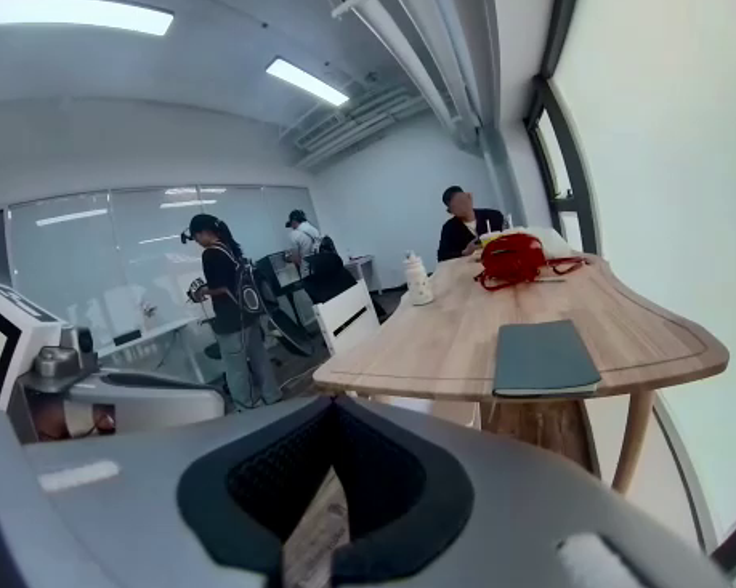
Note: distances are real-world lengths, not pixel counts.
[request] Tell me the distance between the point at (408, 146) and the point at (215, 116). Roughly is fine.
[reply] approx 3.0 m
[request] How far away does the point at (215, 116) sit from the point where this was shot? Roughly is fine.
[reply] Roughly 2.5 m.
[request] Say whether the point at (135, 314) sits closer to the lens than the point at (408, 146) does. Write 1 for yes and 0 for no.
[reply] 1
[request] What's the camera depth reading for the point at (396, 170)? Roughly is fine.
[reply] Depth: 3.7 m.
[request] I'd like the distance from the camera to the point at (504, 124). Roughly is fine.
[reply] The camera is 1.9 m from the point at (504, 124).
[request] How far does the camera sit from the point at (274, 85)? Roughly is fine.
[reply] About 2.4 m from the camera.
